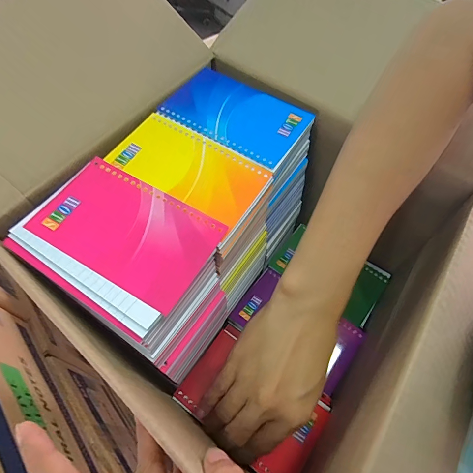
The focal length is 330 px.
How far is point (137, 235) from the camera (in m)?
0.244
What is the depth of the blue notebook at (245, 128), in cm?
31.5
